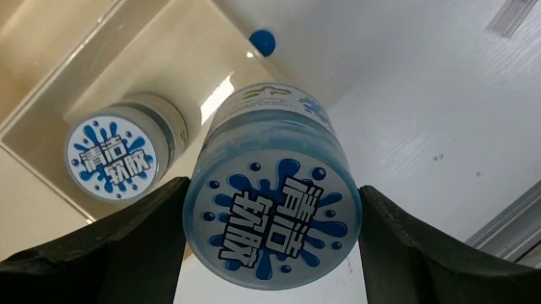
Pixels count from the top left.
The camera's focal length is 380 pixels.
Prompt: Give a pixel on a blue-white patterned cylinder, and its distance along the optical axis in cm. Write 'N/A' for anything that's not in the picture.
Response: 272,213, 12.6 centimetres

